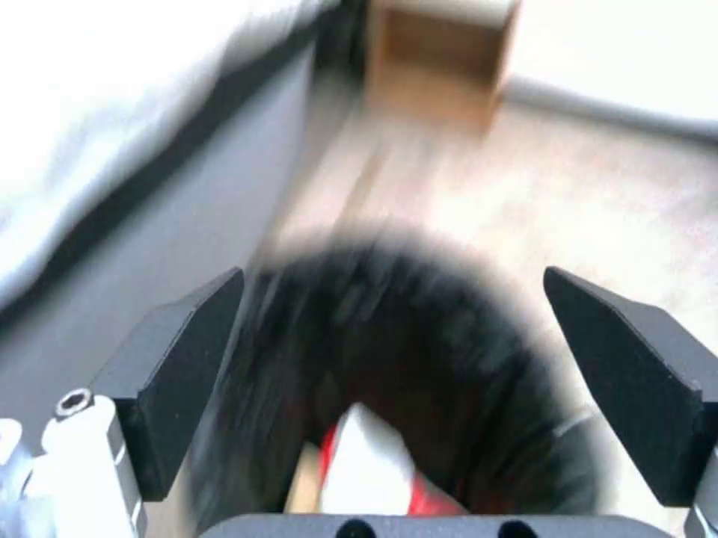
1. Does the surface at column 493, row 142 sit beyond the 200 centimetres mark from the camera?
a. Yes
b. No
b
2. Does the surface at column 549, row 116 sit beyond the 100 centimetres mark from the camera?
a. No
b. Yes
b
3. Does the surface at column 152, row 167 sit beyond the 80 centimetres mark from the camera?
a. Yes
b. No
b
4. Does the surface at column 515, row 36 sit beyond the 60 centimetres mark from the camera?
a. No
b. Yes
b
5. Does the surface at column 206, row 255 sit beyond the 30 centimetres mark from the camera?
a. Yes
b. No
a
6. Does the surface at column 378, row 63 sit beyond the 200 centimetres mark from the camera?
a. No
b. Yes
a
